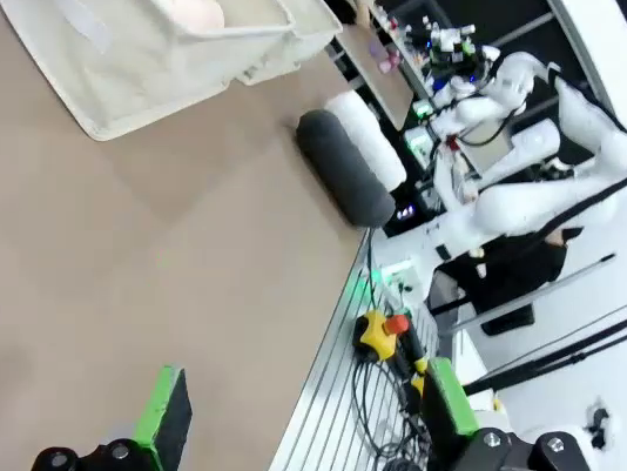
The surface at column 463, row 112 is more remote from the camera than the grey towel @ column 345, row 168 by 123.3 centimeters.
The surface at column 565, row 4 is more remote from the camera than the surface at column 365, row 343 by 240.5 centimeters.
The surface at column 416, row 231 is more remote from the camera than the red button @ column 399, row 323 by 23.6 centimeters.
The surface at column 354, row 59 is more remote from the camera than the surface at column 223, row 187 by 147.0 centimeters.
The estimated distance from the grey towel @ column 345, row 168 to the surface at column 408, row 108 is 192.2 centimeters.
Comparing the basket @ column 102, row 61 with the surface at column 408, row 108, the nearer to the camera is the basket @ column 102, row 61.
